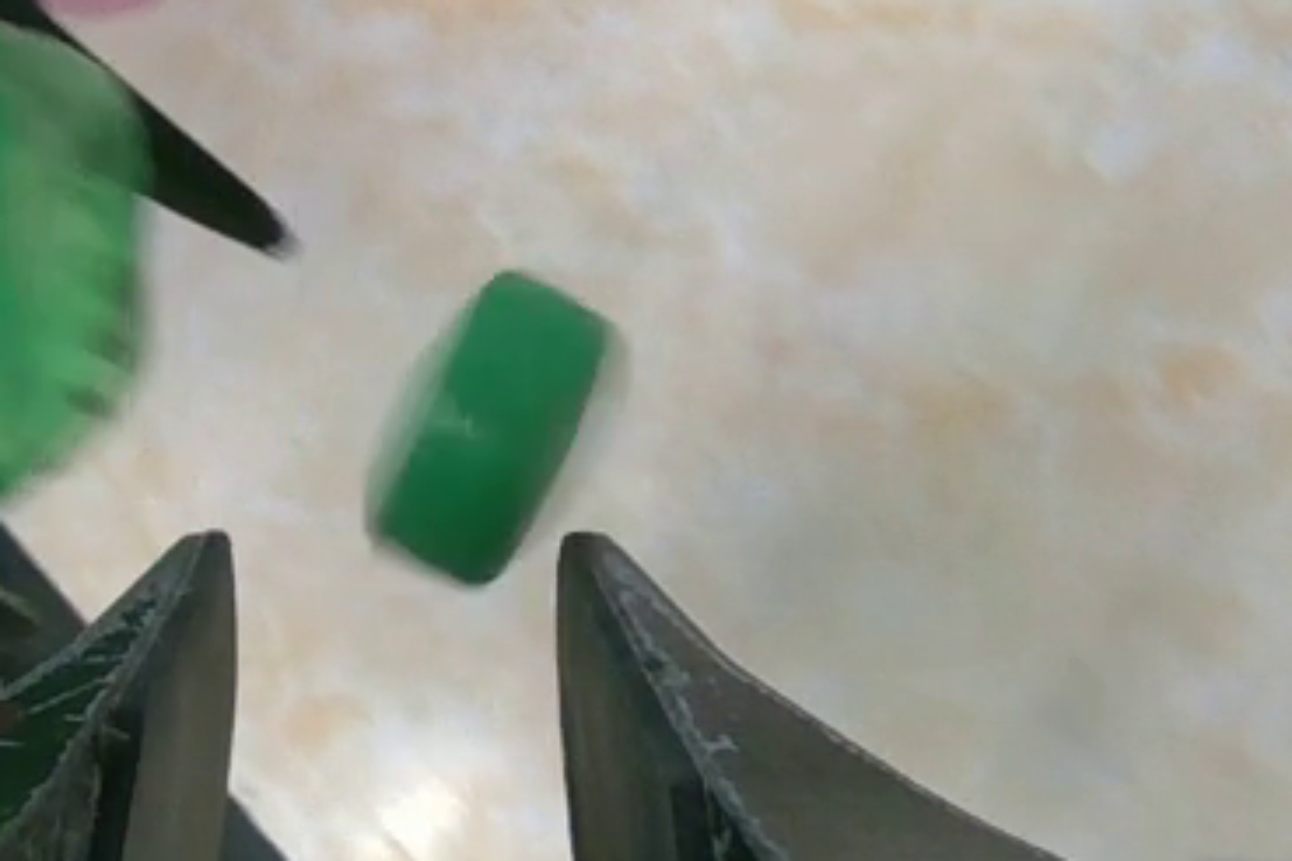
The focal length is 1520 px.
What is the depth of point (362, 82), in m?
0.444
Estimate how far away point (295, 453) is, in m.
0.409
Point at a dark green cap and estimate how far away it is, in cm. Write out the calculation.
Location: (488, 425)
Edge pixels: (421, 564), (550, 289)
Size in the image = sqrt((550 - 421)^2 + (564 - 289)^2) = 304 px
Physical size ≈ 2.9 cm
Distance = focal length * physical size / size in the image = 1520 * 2.9 / 304 = 14.5 cm
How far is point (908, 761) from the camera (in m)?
0.305
